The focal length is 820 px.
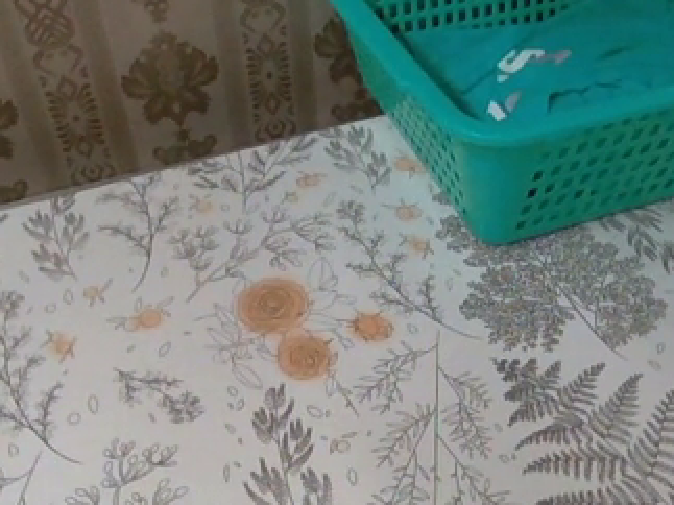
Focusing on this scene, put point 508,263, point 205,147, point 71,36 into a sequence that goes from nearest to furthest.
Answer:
1. point 508,263
2. point 71,36
3. point 205,147

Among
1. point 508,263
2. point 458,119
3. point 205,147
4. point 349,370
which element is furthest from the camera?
point 205,147

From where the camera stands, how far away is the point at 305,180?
51.7 cm

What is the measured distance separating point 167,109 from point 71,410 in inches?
10.57

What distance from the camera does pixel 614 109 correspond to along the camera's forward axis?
37.7 centimetres

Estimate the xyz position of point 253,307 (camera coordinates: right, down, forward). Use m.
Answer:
(-0.045, 0.030, 0.438)

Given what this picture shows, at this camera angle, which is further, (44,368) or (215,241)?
(215,241)

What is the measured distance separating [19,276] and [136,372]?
4.26 inches

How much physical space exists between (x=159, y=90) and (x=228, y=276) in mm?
191

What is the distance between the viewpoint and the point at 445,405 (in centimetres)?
38.6

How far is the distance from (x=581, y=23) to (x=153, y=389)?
42.8 centimetres

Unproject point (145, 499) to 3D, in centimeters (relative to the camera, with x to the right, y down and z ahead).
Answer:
(-8.5, 10.9, 35.6)

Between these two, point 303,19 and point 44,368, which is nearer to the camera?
point 44,368

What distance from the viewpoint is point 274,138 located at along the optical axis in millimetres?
640

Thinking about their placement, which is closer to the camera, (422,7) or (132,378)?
(132,378)

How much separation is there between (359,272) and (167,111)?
0.225 metres

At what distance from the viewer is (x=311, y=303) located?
43.9 cm

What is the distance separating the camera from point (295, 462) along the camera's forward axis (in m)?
0.367

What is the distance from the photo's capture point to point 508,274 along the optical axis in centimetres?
44.8

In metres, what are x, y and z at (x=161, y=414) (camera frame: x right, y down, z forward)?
(-0.084, 0.078, 0.390)

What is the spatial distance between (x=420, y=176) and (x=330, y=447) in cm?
20.6

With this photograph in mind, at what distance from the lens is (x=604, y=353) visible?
1.325ft

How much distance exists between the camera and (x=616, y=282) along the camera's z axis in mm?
440
